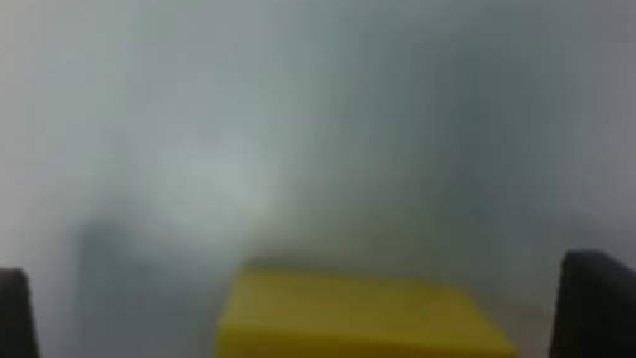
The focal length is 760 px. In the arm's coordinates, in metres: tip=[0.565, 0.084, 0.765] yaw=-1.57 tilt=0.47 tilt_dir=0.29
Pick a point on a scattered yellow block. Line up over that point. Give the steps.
Scattered yellow block: at (364, 345)
Spot straight below the gripper: (284, 304)
Offset right in the picture: about 0.012 m
Offset up in the picture: about -0.004 m
Picture right, in the arm's axes = (cos(yaw), sin(yaw)) = (cos(-1.57), sin(-1.57)) = (0.001, -1.000)
Picture up, in the arm's axes = (-sin(yaw), cos(yaw)) = (1.000, 0.001)
Move = offset right * picture right + offset up * picture up = 0.012 * (0.001, -1.000) + (-0.004) * (1.000, 0.001) = (-0.004, -0.012) m
Goal = tip + move = (0.565, 0.084) + (-0.004, -0.012) = (0.561, 0.072) m
Distance to move = sqrt((-0.004)^2 + (-0.012)^2) = 0.013 m
Already lined up (within 0.02 m)? 0.013 < 0.02, so yes
